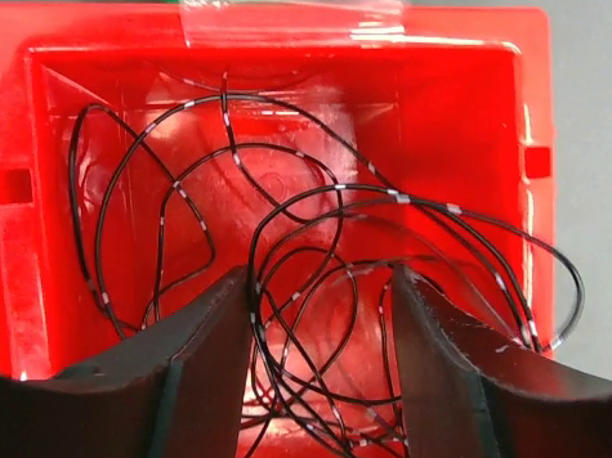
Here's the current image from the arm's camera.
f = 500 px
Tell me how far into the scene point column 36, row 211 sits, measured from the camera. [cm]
I'd estimate 9.9 cm.

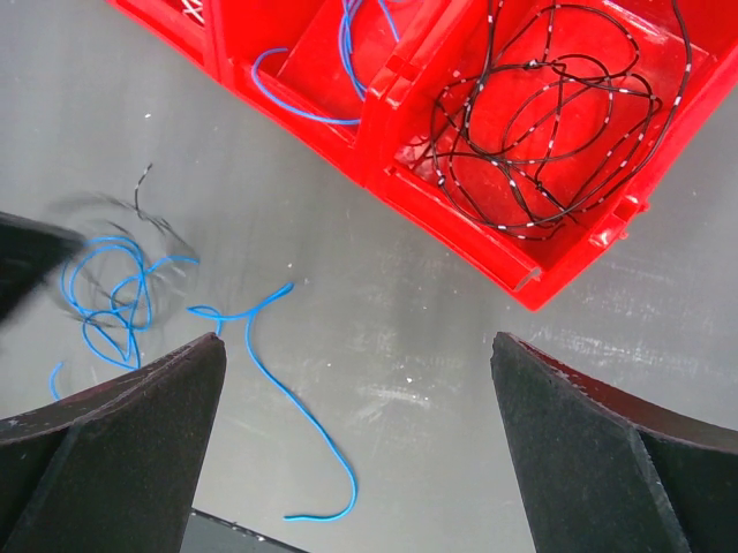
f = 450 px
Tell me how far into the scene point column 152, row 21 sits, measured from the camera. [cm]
I'd estimate 30.3 cm.

